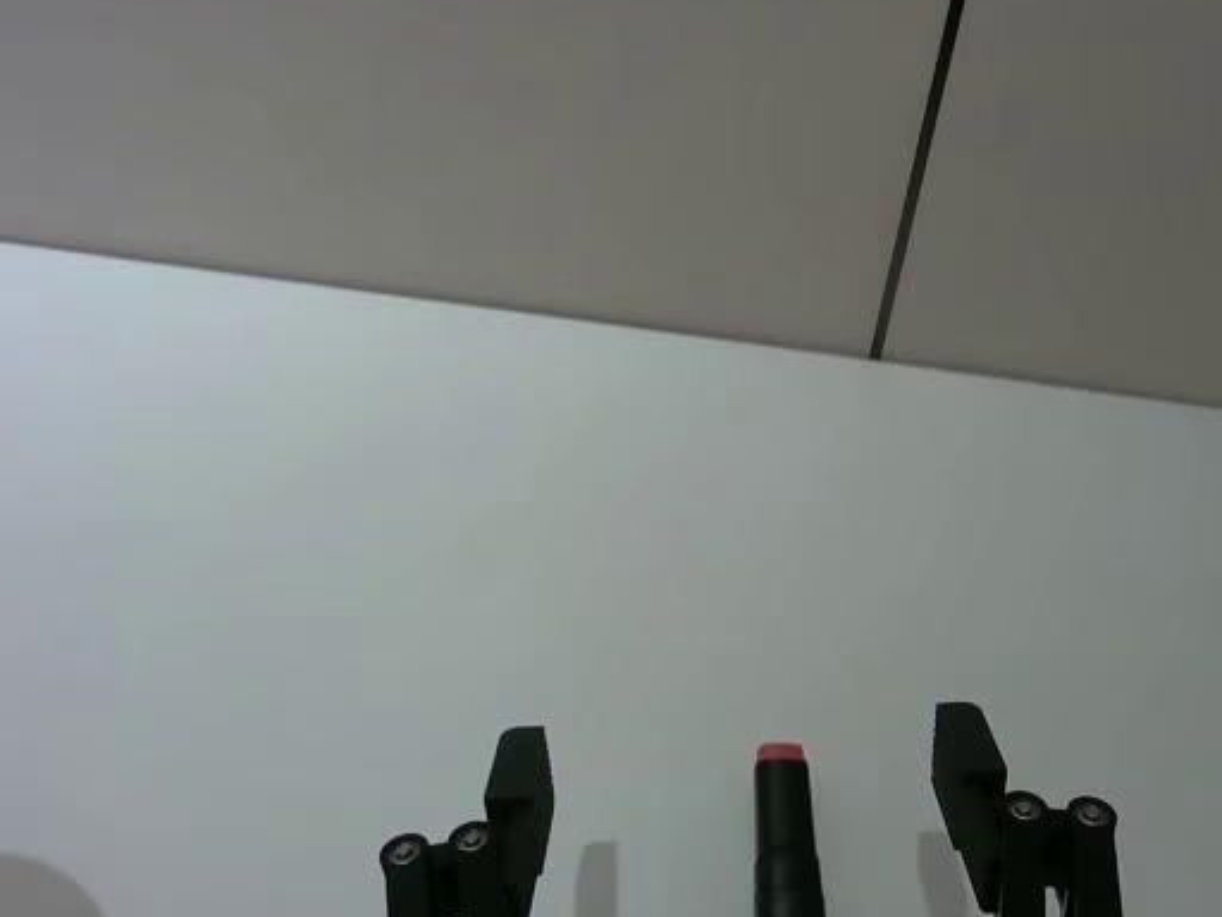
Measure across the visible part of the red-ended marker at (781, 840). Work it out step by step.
Actual size ≈ 1.3 cm
Opposite edges: (755, 840), (815, 840)
Apparent size = 815 - 755 = 60 px
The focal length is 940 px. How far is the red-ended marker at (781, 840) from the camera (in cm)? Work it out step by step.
Depth = focal length · actual size / apparent size = 940 · 1.3 / 60 = 20.4 cm
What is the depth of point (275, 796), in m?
0.24
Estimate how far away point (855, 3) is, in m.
0.27
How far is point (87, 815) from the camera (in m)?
0.24
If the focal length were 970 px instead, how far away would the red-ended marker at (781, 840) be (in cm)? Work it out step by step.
Depth = focal length · actual size / apparent size = 970 · 1.3 / 60 = 21.0 cm
